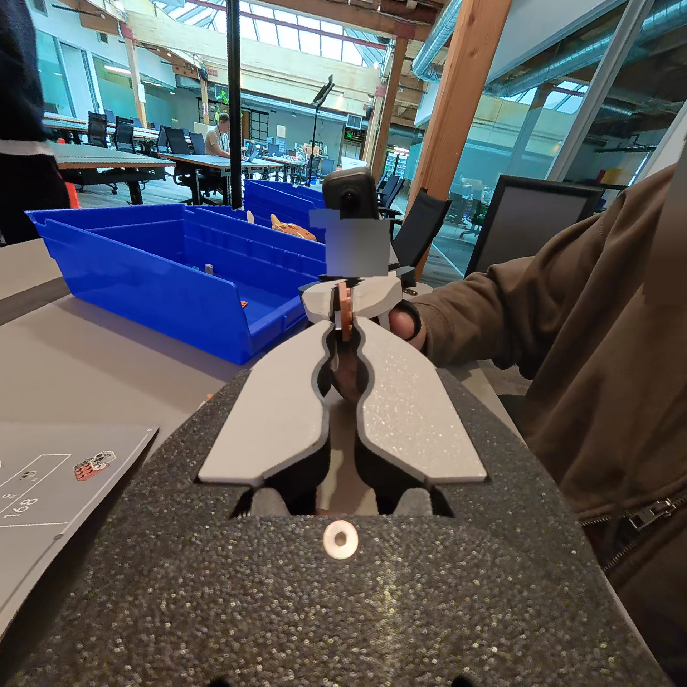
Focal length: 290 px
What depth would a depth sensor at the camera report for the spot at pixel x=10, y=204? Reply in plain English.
Roughly 95.1 cm from the viewpoint.
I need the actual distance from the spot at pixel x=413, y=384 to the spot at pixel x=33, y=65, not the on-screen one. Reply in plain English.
Somewhere around 143.0 cm.
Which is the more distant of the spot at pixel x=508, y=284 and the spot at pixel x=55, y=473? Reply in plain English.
The spot at pixel x=508, y=284, I'd say.
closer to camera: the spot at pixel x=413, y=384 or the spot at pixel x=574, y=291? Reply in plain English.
Looks like the spot at pixel x=413, y=384.
